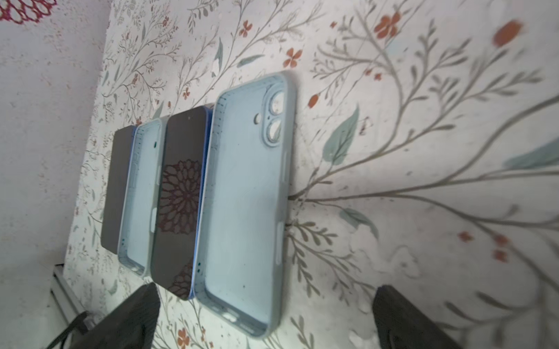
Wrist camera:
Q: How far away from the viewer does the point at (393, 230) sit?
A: 4.2 inches
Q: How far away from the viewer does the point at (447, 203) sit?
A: 3.8 inches
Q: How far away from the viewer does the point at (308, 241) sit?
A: 5.1 inches
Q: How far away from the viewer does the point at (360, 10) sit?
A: 5.1 inches
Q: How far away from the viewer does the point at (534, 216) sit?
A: 3.3 inches
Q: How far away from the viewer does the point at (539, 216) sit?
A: 3.2 inches
